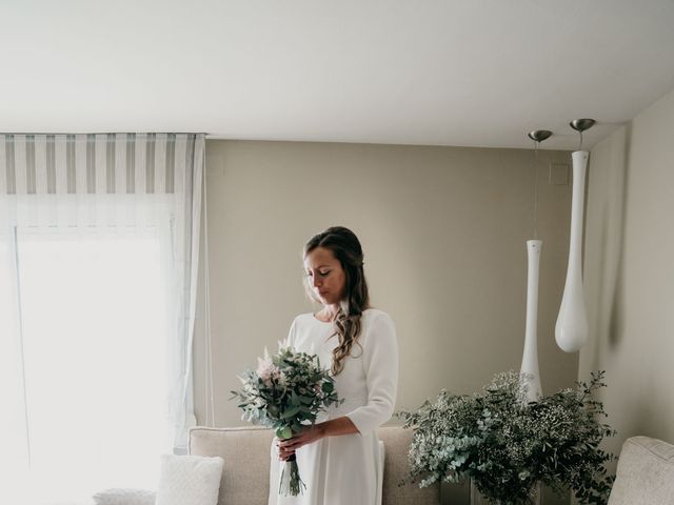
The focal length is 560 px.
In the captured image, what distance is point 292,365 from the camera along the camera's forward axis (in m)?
1.86

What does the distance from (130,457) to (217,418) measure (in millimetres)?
518

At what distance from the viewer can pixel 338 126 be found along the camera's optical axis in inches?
113

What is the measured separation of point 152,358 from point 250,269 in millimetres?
739

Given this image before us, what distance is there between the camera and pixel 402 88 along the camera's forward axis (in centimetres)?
233

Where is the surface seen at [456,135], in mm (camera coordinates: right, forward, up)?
(646, 3027, 635)

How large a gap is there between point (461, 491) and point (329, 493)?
1.54 m

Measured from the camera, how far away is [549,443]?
2352 mm

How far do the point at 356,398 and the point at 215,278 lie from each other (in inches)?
58.1

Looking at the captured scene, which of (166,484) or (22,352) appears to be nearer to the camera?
(166,484)

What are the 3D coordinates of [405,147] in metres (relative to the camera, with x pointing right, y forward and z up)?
(0.40, 3.25, 0.61)

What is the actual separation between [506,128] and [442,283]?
949mm

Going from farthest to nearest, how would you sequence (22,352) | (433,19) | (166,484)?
(22,352) > (166,484) > (433,19)

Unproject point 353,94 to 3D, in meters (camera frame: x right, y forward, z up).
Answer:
(0.07, 2.40, 0.68)

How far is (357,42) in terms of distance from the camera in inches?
74.8

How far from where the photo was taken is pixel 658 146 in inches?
98.0

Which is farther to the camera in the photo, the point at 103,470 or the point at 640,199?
the point at 103,470

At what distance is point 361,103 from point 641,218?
4.64 ft

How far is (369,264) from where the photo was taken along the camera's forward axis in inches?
128

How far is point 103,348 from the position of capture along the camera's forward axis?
312 cm

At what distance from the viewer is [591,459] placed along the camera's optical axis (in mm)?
2434

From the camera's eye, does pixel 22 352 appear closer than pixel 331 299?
No

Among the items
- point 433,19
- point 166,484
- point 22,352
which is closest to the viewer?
point 433,19
